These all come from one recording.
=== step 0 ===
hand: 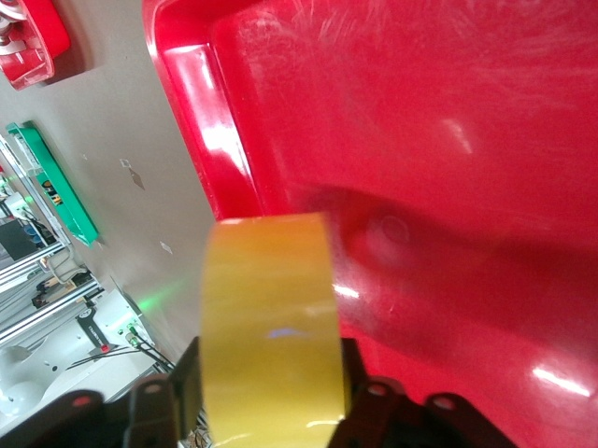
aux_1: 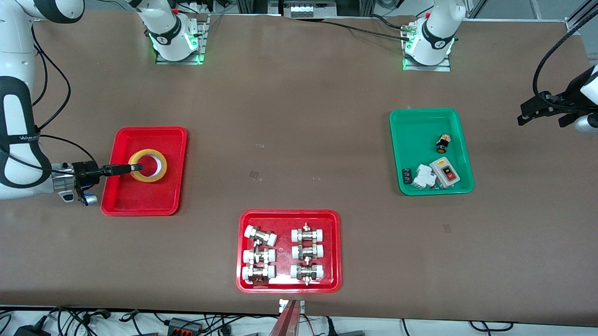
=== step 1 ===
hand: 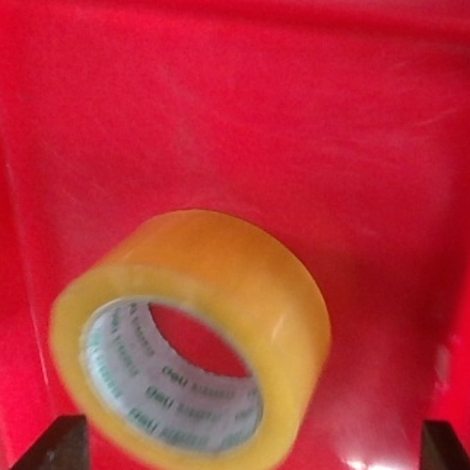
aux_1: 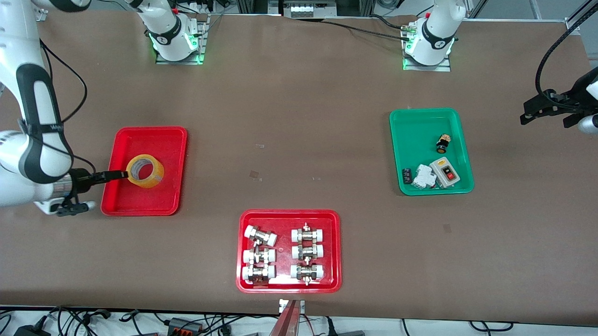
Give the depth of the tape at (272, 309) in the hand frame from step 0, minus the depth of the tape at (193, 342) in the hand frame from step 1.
-15.7 cm
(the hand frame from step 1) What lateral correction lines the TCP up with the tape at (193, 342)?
4.0 cm to the left
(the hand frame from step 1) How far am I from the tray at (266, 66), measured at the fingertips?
roughly 12.7 cm
